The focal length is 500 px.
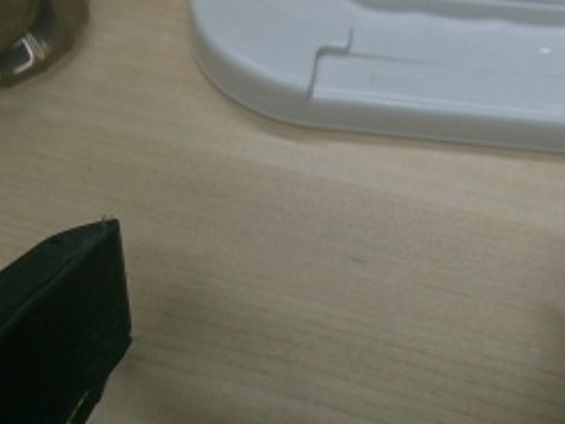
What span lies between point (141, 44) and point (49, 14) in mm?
23

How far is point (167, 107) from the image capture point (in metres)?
0.13

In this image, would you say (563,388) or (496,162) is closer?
(563,388)

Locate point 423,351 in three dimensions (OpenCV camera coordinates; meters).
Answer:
(0.028, 0.028, 0.098)

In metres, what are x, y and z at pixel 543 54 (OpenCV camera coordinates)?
(0.067, -0.041, 0.122)

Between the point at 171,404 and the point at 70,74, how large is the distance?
0.305 ft

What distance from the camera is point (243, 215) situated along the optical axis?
0.12 m

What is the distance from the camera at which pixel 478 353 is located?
97 millimetres

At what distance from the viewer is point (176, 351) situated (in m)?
0.10

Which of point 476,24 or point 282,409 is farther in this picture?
point 476,24

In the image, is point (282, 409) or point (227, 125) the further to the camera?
point (227, 125)

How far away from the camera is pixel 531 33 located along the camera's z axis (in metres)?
0.13

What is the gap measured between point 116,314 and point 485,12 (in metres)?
0.12

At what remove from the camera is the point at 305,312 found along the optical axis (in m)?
0.10

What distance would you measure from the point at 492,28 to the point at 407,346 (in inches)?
3.43

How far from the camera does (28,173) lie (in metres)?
0.12

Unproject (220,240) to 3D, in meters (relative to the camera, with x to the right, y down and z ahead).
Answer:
(-0.013, 0.006, 0.113)

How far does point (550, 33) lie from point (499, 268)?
68 millimetres

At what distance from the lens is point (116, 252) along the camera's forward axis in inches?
3.18

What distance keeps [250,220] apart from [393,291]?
3.5 centimetres

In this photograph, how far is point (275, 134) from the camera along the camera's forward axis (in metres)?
0.13
